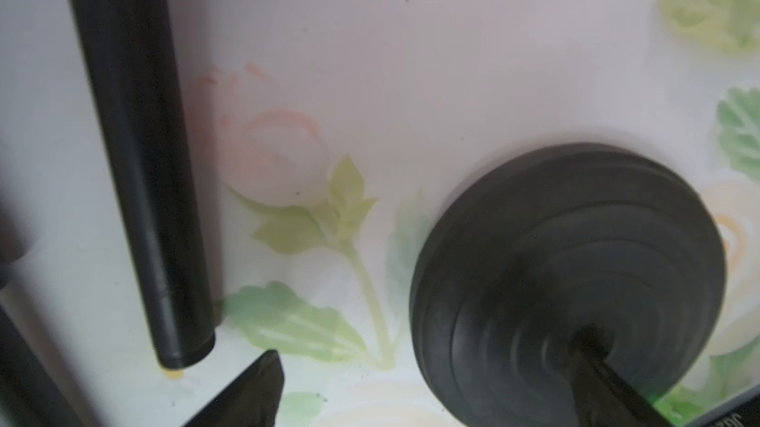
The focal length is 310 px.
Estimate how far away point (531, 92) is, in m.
0.092
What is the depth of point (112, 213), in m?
0.091
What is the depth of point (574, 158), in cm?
9.5
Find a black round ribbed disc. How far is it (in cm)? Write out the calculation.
Pixel: (566, 255)
Edges: (418, 363), (709, 215)
Size in the image = √((709 - 418)² + (363 - 215)²) = 326 px
True size ≈ 11.1 cm
Distance from the camera = focal length × true size / size in the image = 310 × 11.1 / 326 = 10.6 cm
